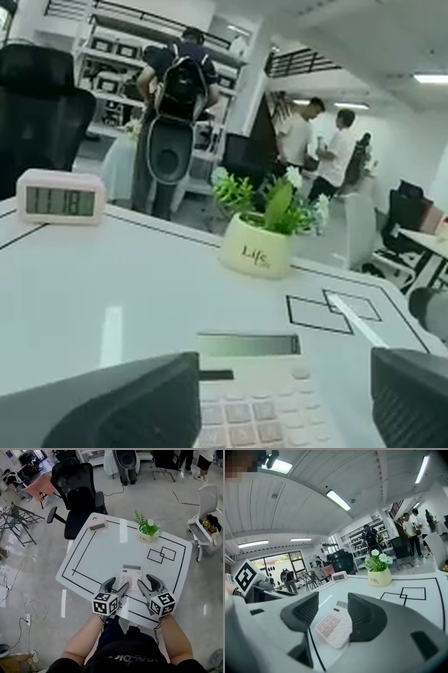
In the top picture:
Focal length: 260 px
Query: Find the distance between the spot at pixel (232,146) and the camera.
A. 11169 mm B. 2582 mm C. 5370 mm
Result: B.
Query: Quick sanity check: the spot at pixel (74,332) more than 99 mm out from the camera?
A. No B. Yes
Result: B.
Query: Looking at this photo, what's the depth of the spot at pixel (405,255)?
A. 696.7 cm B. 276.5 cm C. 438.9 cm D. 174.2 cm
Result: B.
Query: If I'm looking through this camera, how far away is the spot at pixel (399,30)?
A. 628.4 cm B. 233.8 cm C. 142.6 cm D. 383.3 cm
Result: B.
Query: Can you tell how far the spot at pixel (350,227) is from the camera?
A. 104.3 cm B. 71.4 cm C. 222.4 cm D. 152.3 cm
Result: A.
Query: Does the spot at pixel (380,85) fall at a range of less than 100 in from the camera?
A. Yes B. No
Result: B.
